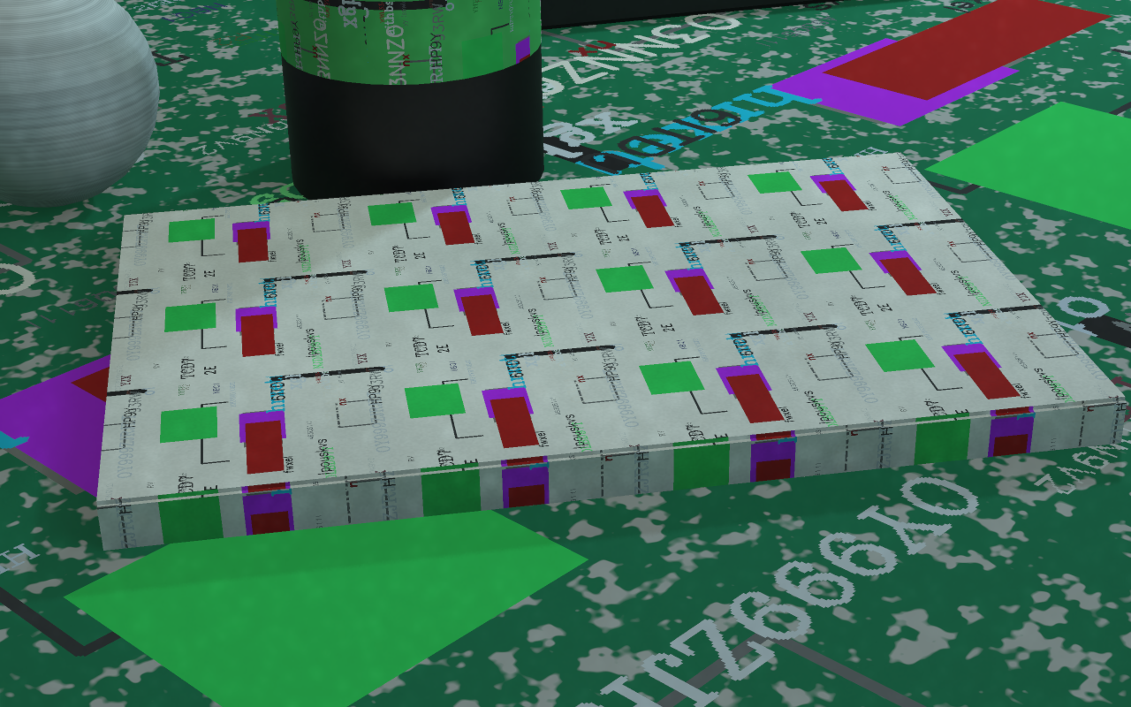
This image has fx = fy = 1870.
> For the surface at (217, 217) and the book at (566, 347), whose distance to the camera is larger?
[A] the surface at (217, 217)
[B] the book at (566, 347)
[A]
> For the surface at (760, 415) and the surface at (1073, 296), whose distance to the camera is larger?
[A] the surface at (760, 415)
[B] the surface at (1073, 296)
[B]
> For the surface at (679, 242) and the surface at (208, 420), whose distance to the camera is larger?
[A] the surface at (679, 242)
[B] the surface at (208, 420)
[A]
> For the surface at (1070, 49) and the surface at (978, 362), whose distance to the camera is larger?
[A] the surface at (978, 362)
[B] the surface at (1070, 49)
[B]
